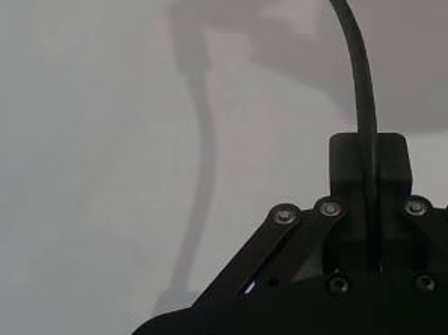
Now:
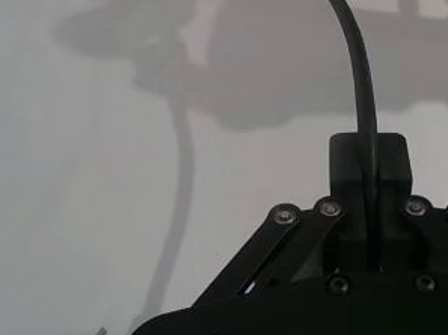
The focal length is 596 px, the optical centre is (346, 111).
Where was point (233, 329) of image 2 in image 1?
on the gripper
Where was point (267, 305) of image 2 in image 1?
on the gripper
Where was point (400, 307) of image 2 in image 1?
on the gripper
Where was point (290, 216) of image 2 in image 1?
on the gripper
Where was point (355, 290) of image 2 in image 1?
on the gripper
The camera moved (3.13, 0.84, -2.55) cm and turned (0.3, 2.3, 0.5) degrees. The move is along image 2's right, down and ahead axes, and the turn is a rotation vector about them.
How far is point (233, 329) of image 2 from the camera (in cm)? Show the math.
Same point in image 1: it moves with the camera, so can't triangulate
Depth ≈ 10.5 cm
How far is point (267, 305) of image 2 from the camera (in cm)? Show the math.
Same point in image 1: it moves with the camera, so can't triangulate
Depth ≈ 11.0 cm
